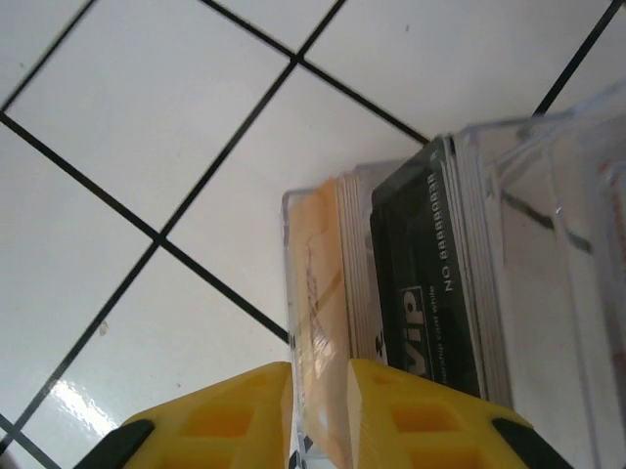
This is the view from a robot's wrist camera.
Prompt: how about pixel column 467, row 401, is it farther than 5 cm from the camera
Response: Yep.

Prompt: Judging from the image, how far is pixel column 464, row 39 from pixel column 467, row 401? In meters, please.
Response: My estimate is 0.157 m.

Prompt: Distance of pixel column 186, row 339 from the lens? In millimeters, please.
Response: Roughly 159 mm.

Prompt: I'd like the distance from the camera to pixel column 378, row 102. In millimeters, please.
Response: It's roughly 166 mm from the lens.

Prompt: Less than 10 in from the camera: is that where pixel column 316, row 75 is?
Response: Yep.

